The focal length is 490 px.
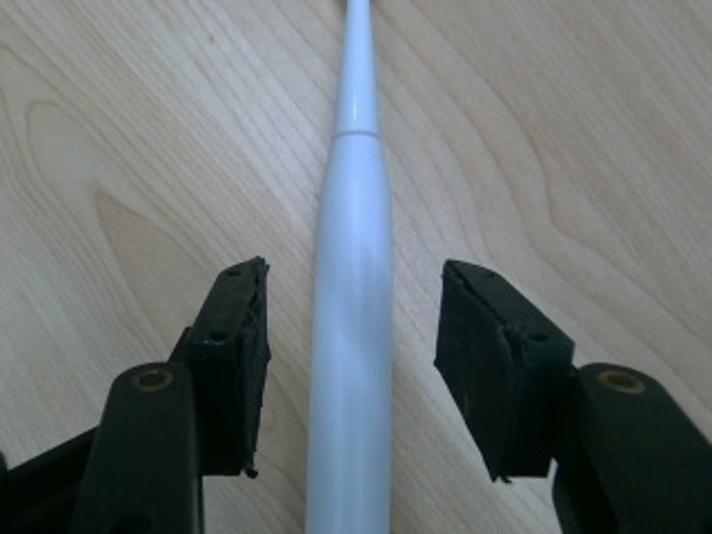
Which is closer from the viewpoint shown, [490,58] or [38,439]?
[38,439]

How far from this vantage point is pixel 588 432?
6.3 cm

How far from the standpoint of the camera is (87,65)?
16.7cm

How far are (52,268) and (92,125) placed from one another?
5.3 centimetres

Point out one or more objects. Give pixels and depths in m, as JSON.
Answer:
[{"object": "thick handle", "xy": [352, 334], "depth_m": 0.145}]

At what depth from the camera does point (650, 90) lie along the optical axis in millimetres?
178

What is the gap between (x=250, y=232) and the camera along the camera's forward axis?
16.4 cm

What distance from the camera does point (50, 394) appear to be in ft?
0.507

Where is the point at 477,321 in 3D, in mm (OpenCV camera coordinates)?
(20, 9, 85)

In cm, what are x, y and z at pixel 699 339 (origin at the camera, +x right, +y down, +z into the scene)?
(11.4, 2.4, 17.1)

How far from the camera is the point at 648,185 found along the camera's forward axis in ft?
0.573

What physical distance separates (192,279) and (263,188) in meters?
0.040

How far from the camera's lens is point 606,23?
0.589 ft

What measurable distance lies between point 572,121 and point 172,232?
0.475 ft

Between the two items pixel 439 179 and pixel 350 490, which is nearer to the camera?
pixel 350 490

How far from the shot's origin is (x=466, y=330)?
8.9 cm
